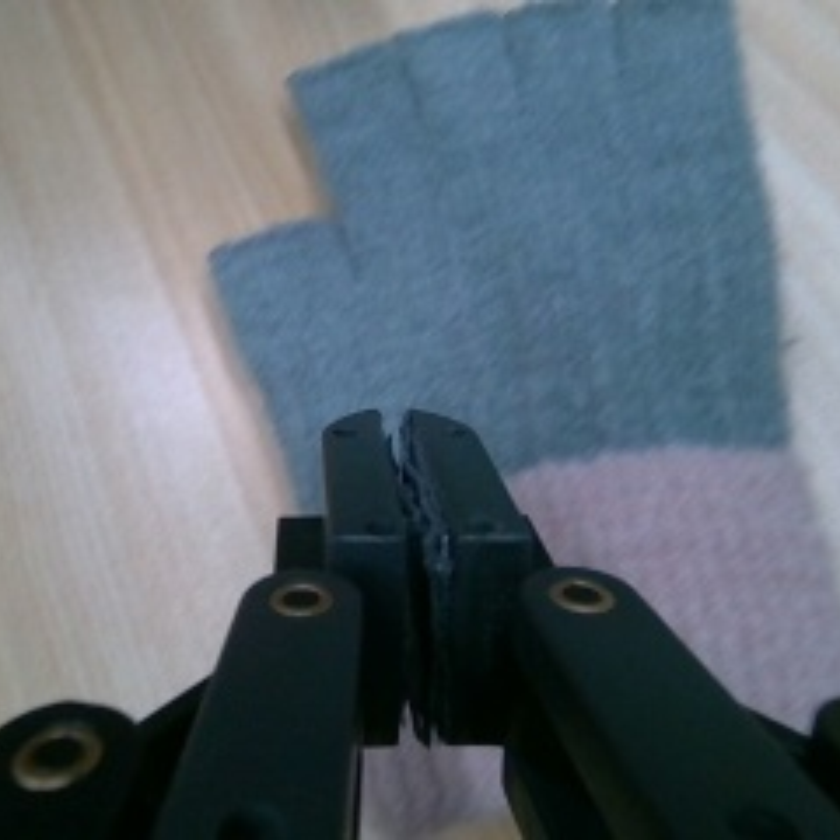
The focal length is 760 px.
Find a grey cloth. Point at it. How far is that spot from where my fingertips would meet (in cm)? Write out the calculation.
Where the fingertips would meet: at (387, 464), depth ≈ 11.2 cm
Grey cloth: at (526, 288), depth ≈ 14.1 cm
Ahead = object depth - fingertip depth = 14.1 - 11.2 = 2.9 cm
Right of the fingertips ≈ 2.8 cm
Down from the fingertips ≈ -3.1 cm
Straight-line distance = √(ahead² + right² + down²) = √(2.9² + 2.8² + (-3.1)²) = 5.1 cm
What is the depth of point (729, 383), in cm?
13.8
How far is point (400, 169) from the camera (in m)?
0.161
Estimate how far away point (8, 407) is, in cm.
17.1
